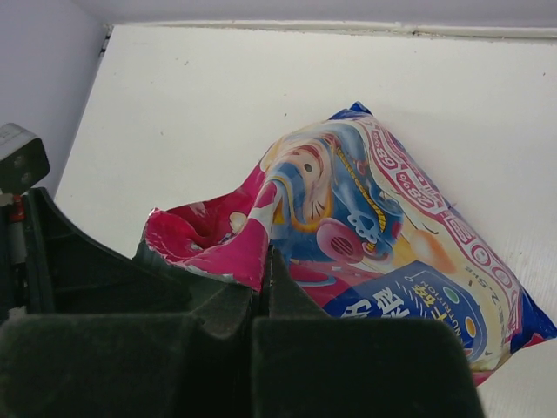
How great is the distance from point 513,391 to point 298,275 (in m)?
0.33

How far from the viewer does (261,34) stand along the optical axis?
55.5 cm

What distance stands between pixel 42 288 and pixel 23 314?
17 mm

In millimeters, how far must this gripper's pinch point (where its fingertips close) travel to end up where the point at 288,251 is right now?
28

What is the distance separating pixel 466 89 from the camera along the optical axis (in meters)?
0.41

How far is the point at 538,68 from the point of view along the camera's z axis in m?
0.39

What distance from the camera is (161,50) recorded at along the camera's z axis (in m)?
0.64

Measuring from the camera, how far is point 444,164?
1.344 feet

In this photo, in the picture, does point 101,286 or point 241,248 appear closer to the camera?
point 241,248

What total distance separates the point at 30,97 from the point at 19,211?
58.7 centimetres

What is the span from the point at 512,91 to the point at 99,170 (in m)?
0.67

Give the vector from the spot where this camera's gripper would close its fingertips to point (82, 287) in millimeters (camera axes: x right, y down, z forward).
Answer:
(-116, 28, 59)

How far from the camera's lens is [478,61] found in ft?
1.36

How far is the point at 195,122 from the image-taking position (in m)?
0.57

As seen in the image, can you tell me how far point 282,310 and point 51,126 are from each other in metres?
0.80

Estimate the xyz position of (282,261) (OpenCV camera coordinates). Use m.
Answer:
(0.001, 0.019, 0.129)

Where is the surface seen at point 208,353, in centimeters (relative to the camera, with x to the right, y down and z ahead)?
(-0.9, 1.8, 4.4)

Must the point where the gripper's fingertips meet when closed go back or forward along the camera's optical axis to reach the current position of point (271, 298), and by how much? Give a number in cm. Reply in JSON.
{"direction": "back", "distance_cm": 5.9}

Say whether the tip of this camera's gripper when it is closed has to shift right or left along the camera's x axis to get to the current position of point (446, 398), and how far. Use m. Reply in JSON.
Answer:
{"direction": "right", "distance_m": 0.020}

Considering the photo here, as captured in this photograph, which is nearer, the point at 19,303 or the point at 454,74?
the point at 19,303

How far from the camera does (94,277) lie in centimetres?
21.8

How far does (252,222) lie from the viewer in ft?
0.46

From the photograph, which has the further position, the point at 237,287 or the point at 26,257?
the point at 26,257

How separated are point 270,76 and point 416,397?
1.813ft

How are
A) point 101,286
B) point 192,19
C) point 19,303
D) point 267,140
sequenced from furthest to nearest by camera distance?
point 192,19 → point 267,140 → point 101,286 → point 19,303

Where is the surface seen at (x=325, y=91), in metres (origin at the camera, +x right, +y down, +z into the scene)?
(0.065, -0.172, 0.490)

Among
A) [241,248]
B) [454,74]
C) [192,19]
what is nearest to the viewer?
[241,248]
